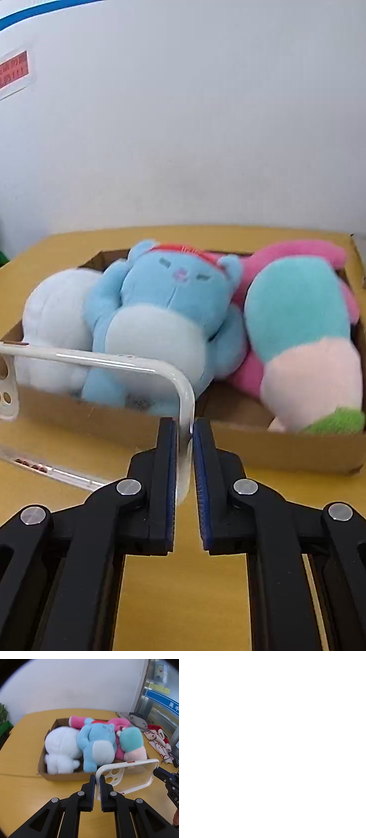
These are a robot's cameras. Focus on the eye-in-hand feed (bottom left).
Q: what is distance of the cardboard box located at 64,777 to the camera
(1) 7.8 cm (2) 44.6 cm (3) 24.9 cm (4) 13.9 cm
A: 3
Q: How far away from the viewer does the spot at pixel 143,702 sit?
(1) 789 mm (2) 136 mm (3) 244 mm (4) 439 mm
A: 1
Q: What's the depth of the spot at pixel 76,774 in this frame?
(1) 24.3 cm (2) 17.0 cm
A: 1
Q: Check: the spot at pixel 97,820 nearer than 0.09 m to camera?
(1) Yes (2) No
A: 2
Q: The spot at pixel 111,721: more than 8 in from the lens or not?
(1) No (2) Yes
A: 2
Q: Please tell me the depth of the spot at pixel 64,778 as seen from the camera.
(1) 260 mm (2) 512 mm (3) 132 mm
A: 1
